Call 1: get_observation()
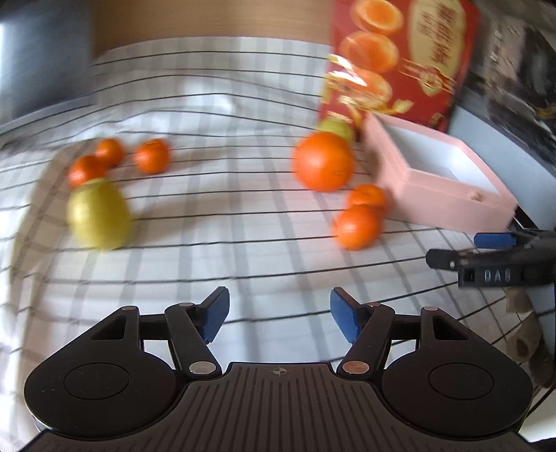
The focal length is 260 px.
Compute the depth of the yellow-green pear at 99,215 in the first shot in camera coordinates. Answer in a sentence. The depth at the yellow-green pear at 99,215 in the first shot is 17.3cm.
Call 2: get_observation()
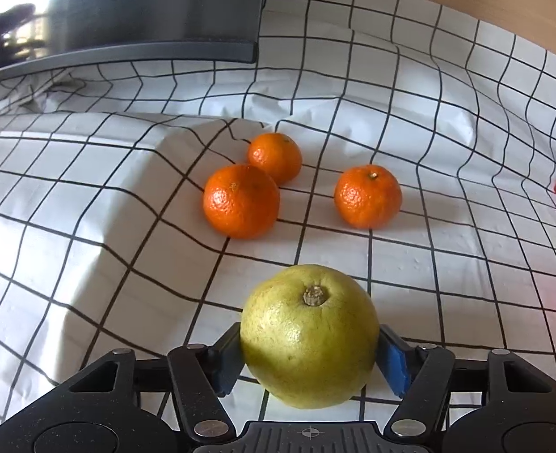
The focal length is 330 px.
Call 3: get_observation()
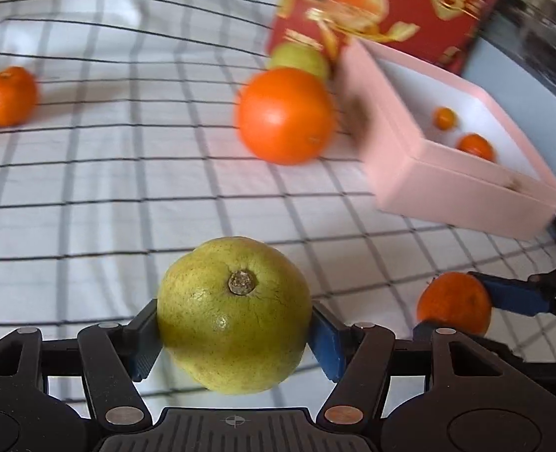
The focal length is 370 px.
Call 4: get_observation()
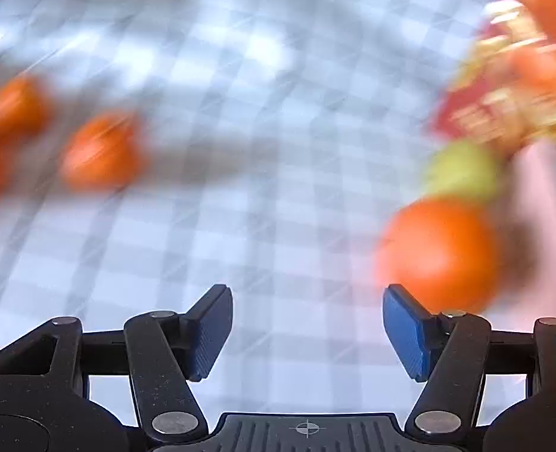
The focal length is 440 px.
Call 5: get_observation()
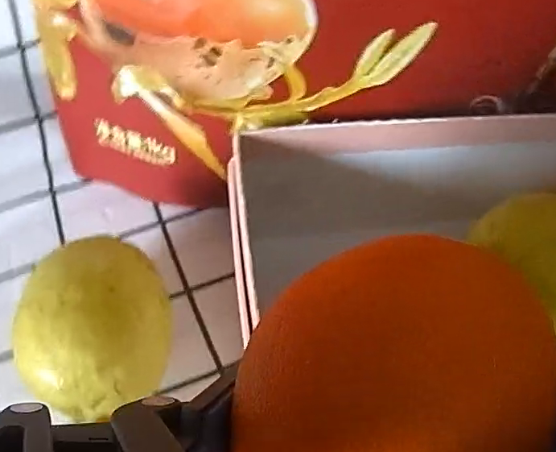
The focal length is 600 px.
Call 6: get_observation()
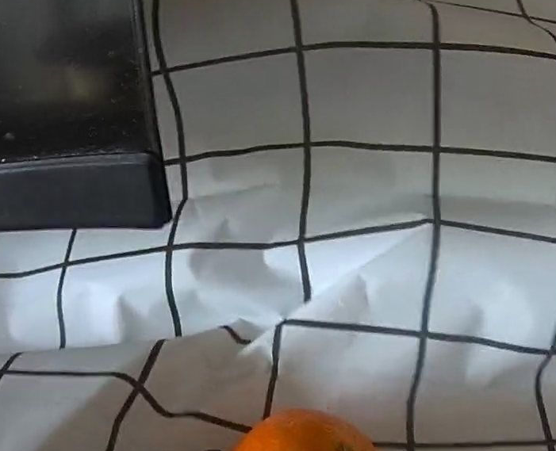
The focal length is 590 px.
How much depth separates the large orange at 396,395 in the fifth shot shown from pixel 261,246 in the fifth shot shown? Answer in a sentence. The extra depth of pixel 261,246 in the fifth shot shown over the large orange at 396,395 in the fifth shot shown is 15.1cm.
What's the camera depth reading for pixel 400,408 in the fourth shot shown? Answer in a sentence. Measured from the camera, pixel 400,408 in the fourth shot shown is 21.4cm away.
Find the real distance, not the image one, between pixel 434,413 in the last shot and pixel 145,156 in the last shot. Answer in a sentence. A string stretched from pixel 434,413 in the last shot to pixel 145,156 in the last shot would measure 12.4cm.
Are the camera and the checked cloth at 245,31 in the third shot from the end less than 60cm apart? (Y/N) Y
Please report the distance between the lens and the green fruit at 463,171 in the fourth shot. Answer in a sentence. As far as I can tell, the green fruit at 463,171 in the fourth shot is 29.0cm from the camera.
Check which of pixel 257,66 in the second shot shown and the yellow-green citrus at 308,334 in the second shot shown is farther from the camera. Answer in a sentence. Of pixel 257,66 in the second shot shown and the yellow-green citrus at 308,334 in the second shot shown, the one farther from the camera is pixel 257,66 in the second shot shown.
